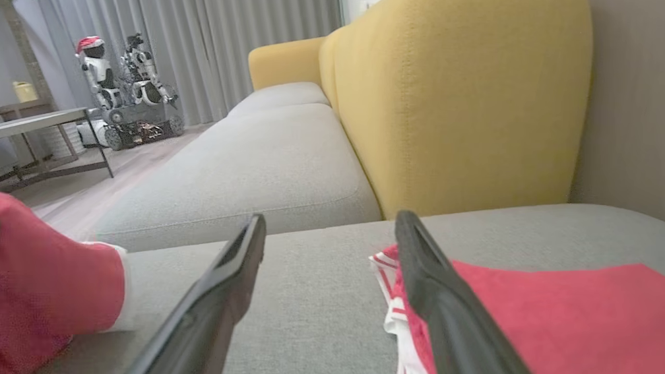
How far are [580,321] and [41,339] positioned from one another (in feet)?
1.17

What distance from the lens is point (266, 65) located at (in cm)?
276.0

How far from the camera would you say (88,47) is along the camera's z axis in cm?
307.5

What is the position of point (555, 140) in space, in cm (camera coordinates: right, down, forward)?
(34.0, -7.2, 49.9)

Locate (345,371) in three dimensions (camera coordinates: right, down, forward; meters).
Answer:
(0.008, 0.121, 0.209)

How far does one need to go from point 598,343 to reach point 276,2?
12.439 ft

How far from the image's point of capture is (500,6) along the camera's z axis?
43.0cm

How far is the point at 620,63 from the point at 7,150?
327.9cm

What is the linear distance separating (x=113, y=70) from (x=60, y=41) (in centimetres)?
63.8

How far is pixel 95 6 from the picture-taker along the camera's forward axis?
3.17m

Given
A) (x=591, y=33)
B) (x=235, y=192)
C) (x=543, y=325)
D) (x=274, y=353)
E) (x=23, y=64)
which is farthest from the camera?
(x=23, y=64)

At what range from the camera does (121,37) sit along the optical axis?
330.0 centimetres

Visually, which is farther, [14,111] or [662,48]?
[14,111]

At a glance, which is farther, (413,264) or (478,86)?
(478,86)

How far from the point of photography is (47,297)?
0.21 meters

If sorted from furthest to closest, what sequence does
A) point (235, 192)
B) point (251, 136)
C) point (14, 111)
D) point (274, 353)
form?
point (14, 111) → point (251, 136) → point (235, 192) → point (274, 353)

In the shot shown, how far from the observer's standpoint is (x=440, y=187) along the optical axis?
520 millimetres

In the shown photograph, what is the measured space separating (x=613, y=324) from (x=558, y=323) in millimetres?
32

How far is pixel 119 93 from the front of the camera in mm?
3220

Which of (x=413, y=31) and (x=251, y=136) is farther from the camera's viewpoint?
(x=251, y=136)

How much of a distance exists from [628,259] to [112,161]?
9.971ft

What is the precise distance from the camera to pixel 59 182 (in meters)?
2.18

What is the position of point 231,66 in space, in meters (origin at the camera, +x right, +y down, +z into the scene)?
(-1.084, -1.301, 3.517)
